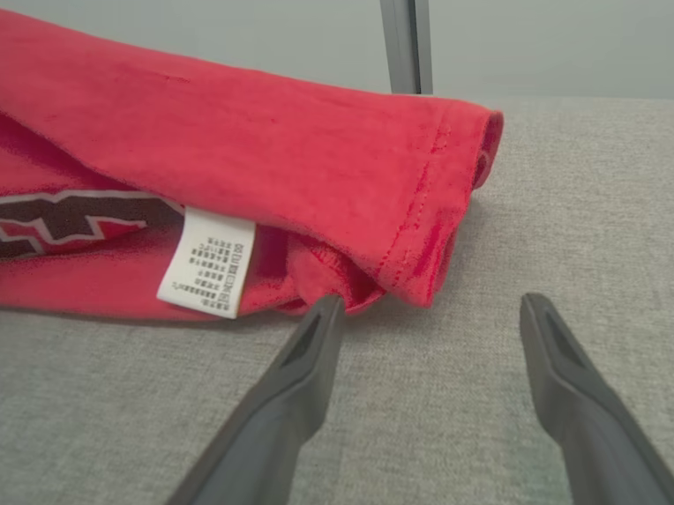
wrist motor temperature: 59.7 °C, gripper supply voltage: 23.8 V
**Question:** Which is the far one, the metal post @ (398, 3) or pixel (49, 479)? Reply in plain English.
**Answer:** As for the metal post @ (398, 3) and pixel (49, 479), the farther away is the metal post @ (398, 3).

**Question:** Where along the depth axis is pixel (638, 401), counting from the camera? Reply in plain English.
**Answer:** Looking through the camera, pixel (638, 401) is about 4 inches away.

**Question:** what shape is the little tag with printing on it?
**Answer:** it's roughly rectangular.

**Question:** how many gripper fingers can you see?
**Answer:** there are two gripper fingers in view.

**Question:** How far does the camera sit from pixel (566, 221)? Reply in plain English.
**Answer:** The camera depth at pixel (566, 221) is 6 inches.

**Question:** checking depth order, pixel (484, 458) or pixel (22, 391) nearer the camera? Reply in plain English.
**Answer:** Looking at pixel (484, 458) and pixel (22, 391), the camera sits closer to pixel (484, 458).

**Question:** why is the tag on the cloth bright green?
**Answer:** it's not green, it's white

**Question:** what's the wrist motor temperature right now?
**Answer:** 59.7 °C

